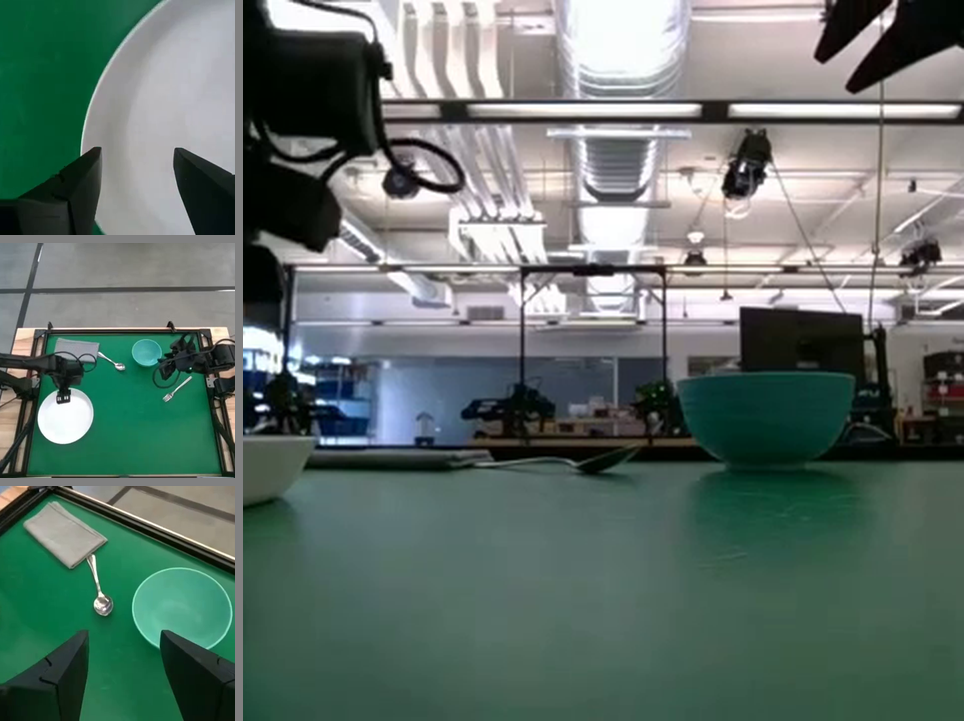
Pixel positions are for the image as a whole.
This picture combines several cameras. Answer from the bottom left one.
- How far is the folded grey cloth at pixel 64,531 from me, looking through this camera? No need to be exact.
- 0.52 m
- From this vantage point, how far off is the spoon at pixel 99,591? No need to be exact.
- 0.44 m
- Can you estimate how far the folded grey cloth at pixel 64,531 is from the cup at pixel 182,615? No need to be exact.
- 0.35 m
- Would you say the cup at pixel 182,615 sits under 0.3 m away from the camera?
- no
